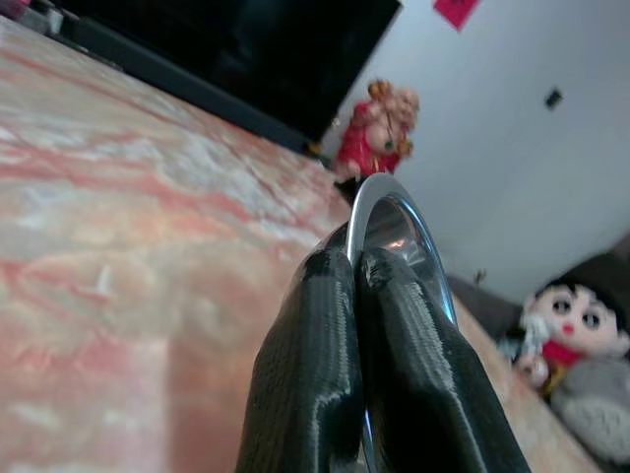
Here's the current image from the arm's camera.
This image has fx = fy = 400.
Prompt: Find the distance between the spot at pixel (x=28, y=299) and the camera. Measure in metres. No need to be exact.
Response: Measured from the camera, the spot at pixel (x=28, y=299) is 0.23 m away.

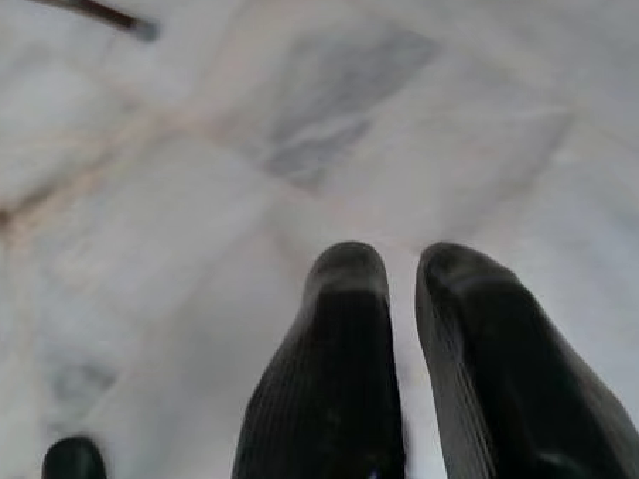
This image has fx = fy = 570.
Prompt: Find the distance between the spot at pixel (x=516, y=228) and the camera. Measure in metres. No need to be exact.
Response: Measured from the camera, the spot at pixel (x=516, y=228) is 0.65 m away.

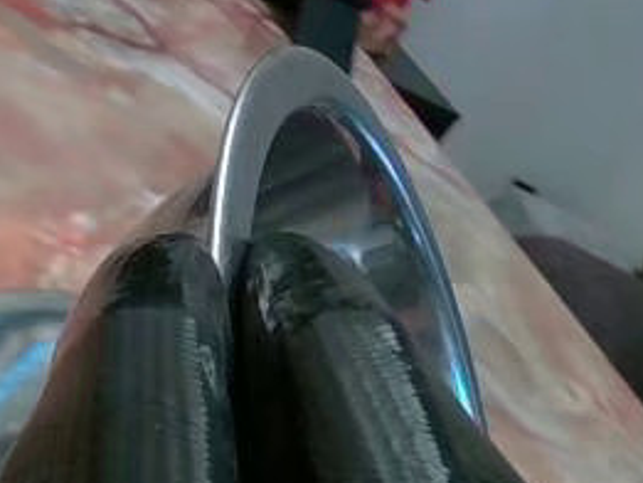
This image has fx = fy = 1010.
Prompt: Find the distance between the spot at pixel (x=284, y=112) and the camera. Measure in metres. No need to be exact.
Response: Measured from the camera, the spot at pixel (x=284, y=112) is 0.13 m away.

